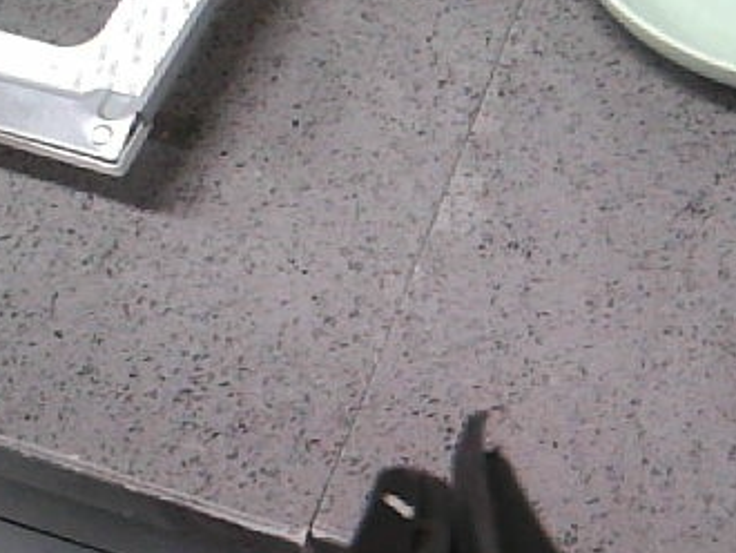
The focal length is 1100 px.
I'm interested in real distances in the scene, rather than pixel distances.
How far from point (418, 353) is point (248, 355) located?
0.177 feet

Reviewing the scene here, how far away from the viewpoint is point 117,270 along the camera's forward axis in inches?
14.68

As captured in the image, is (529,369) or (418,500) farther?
(529,369)

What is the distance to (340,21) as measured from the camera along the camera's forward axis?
42.3 centimetres

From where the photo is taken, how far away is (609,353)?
34.2 cm

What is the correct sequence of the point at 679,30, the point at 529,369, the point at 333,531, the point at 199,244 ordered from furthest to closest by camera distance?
the point at 679,30 > the point at 199,244 > the point at 529,369 > the point at 333,531

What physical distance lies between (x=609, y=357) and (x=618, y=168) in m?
0.074

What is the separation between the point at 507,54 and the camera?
408 mm

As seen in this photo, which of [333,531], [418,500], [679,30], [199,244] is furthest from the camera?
[679,30]

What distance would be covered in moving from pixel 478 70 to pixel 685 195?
0.298 ft

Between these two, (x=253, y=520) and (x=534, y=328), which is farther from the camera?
(x=534, y=328)

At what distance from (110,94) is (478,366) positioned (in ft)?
0.488

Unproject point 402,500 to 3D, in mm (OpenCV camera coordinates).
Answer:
(3, 21, 105)

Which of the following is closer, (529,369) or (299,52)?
(529,369)

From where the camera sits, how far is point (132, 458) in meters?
0.338

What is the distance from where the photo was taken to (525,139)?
1.271 ft

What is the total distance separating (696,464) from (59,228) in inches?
8.80

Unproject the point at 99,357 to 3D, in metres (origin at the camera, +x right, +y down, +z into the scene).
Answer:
(-0.085, 0.026, 0.357)

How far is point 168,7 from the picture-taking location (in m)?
0.378

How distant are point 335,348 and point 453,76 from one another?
11.9 centimetres

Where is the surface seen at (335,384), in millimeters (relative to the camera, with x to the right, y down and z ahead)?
(-10, 34, 345)

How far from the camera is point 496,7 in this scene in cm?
42.1

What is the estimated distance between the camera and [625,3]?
404mm
